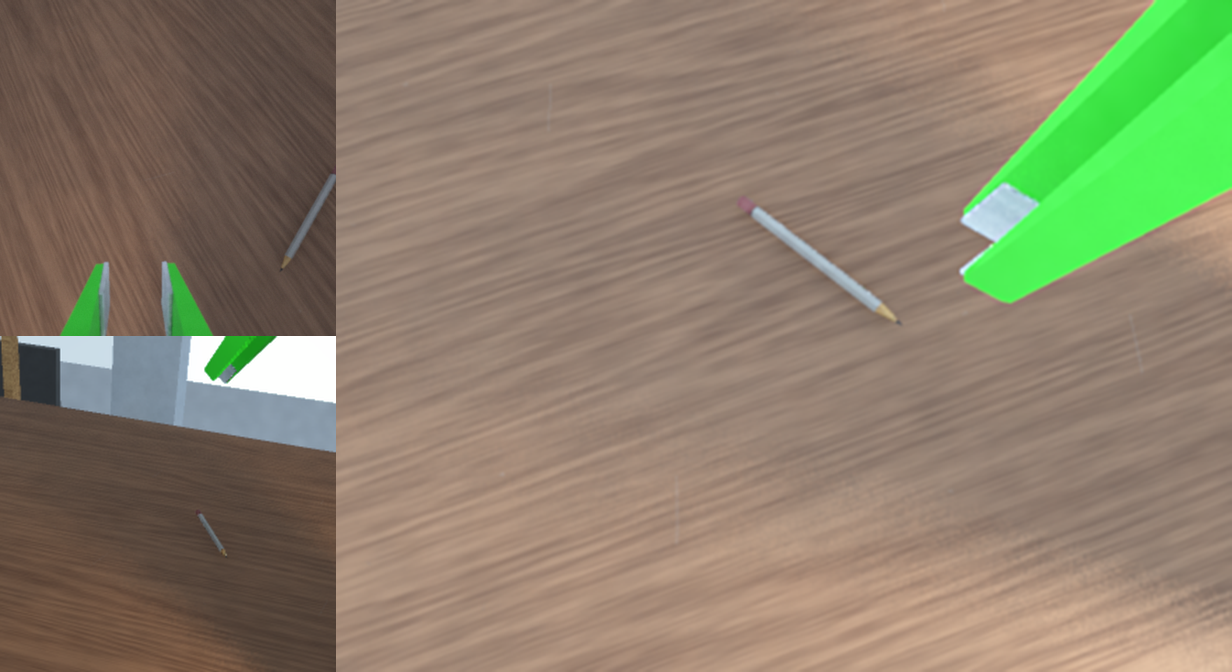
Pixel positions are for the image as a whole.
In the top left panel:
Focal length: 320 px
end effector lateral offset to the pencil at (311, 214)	right: 193 millimeters
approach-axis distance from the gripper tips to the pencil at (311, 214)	223 millimeters
